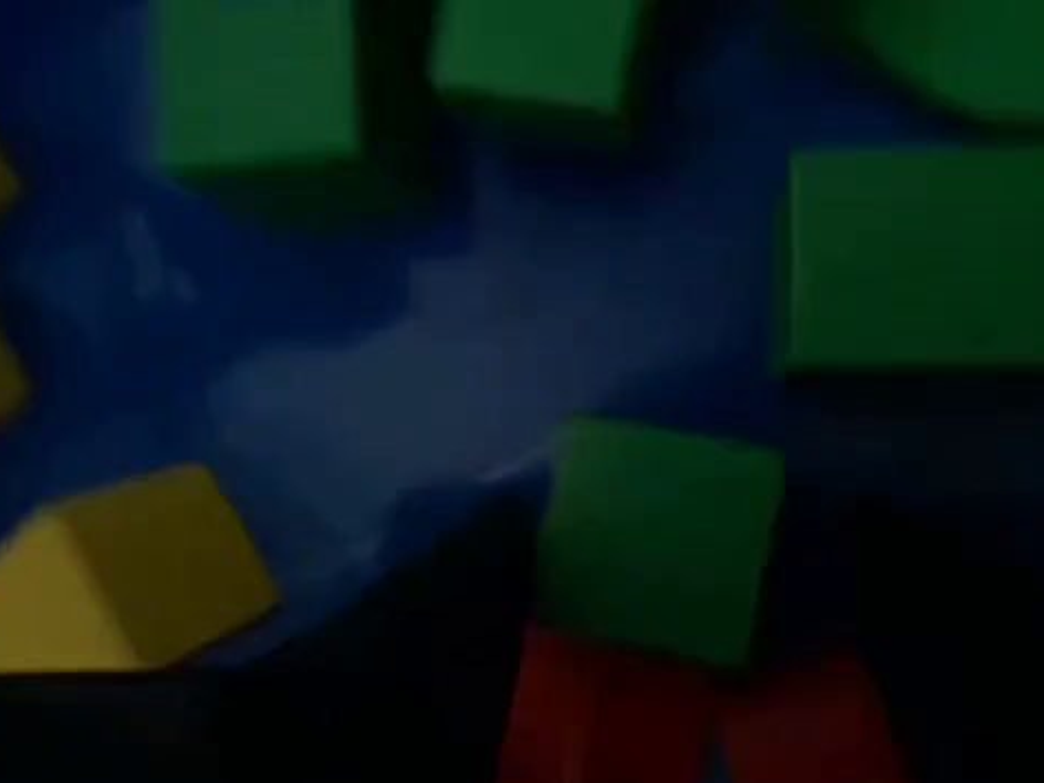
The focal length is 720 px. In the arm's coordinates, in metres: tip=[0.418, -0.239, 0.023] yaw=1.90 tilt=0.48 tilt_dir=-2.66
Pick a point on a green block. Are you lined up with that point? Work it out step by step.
Green block: at (664, 531)
Going straight down, the gripper lands at: (682, 523)
Error right in the picture ≈ -0.003 m
Error up in the picture ≈ -0.001 m
Picture right, in the arm's axes = (cos(yaw), sin(yaw)) = (cos(1.90), sin(1.90)) = (-0.323, 0.946)
Picture up, in the arm's axes = (-sin(yaw), cos(yaw)) = (-0.946, -0.323)
Move = error right * picture right + error up * picture up = -0.003 * (-0.323, 0.946) + (-0.001) * (-0.946, -0.323) = (0.002, -0.003) m
Goal = tip + move = (0.418, -0.239) + (0.002, -0.003) = (0.420, -0.242) m
Length of the move = sqrt(0.002^2 + (-0.003)^2) = 0.004 m
Lined up (within 0.02 m)? 0.004 < 0.02, so yes
